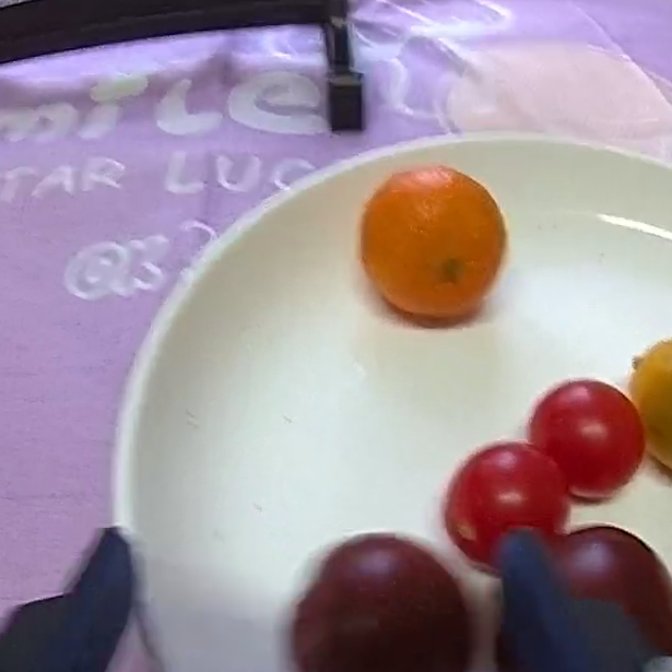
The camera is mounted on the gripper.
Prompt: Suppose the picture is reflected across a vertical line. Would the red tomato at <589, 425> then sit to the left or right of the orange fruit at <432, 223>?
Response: Left.

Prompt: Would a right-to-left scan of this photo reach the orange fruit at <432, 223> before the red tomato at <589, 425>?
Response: No.

